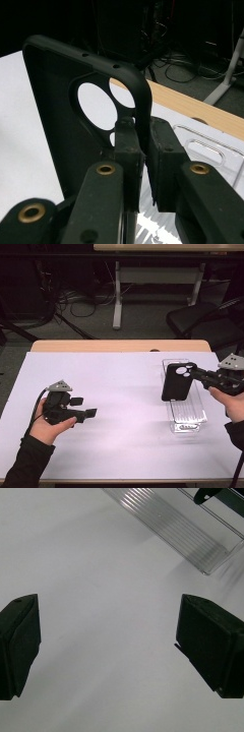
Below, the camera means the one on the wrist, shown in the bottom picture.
### Is the tray near [205, 534] more in the foreground than point [82, 586]? Reply YES or NO.
NO

### From this vantage point, how far off is point [67, 668]? (Unit: m) Number only.
0.199

### how far away is point [69, 665] from the tray near [205, 534]
(Unit: m) Number only.
0.334

### I'm wondering how far point [67, 668] is from point [82, 586]. (Unit: m) Number only.
0.096

### Estimate the true distance between point [77, 611] and point [5, 671]. (Unit: m) Number only.
0.167

### Which has more distance from the camera: point [31, 720] or point [5, 671]?
point [31, 720]

### Is it point [69, 665] or point [2, 525] that's closer to the camera?
point [69, 665]

